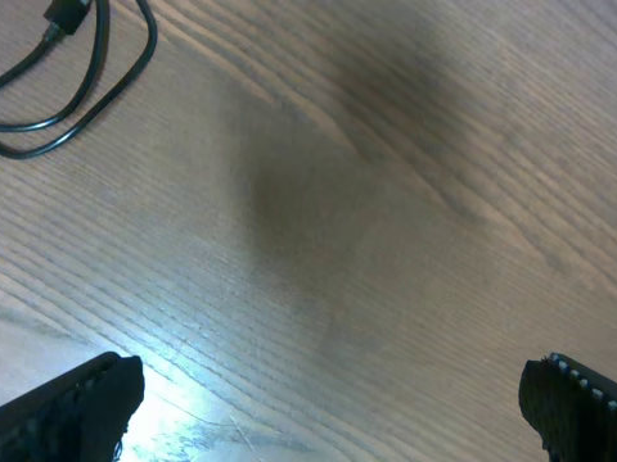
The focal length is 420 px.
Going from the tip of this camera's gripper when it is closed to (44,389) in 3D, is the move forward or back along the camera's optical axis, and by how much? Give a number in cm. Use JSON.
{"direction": "back", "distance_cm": 1.9}

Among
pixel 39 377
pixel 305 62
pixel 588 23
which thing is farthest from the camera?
pixel 588 23

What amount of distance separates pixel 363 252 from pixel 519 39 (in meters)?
0.207

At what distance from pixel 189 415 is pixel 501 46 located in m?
0.333

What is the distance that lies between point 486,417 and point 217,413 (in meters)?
0.177

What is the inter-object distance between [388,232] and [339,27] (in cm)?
14.7

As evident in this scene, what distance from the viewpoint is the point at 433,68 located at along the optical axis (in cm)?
29.5

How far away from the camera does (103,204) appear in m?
0.256

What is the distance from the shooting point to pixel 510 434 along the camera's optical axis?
0.901ft

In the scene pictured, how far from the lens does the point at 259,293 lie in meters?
0.262

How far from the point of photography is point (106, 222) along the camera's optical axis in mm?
255

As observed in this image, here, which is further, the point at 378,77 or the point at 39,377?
the point at 378,77

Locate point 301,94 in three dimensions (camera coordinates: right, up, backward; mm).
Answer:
(-4, 91, -280)

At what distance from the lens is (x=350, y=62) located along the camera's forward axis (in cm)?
28.7

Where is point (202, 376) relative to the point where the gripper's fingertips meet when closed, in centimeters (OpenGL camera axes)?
(-6.8, -5.3, -15.8)

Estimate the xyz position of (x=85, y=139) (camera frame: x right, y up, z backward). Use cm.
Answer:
(-13.3, 5.5, -25.8)

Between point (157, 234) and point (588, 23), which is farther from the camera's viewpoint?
point (588, 23)

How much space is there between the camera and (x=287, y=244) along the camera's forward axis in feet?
0.879

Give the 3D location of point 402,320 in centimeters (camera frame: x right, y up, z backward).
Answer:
(6.3, -5.9, -27.3)

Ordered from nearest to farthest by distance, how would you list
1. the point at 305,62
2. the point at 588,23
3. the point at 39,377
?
the point at 39,377 → the point at 305,62 → the point at 588,23

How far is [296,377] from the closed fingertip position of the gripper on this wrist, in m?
0.175

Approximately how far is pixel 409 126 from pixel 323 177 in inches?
2.86

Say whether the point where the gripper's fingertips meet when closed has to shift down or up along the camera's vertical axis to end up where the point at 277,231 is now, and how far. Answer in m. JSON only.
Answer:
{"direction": "up", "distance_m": 0.034}

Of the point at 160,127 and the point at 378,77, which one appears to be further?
the point at 378,77

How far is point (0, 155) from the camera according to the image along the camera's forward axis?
0.251 m

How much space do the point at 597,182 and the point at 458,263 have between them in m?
0.134

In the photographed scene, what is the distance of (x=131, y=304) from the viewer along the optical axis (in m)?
0.252
